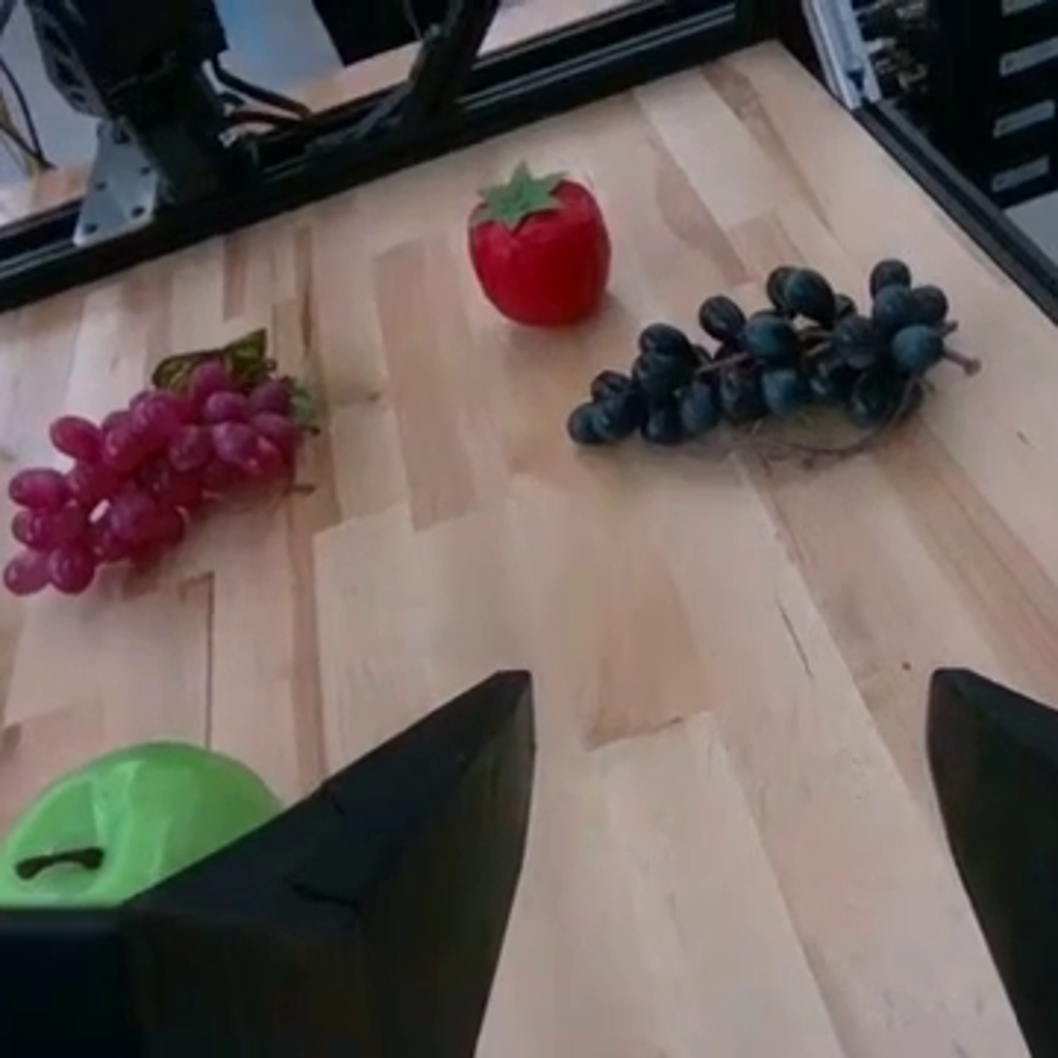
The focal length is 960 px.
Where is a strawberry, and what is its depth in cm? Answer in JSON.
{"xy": [539, 242], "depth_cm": 41.0}
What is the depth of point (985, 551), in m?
0.327
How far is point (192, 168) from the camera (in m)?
0.559
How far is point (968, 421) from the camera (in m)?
0.365
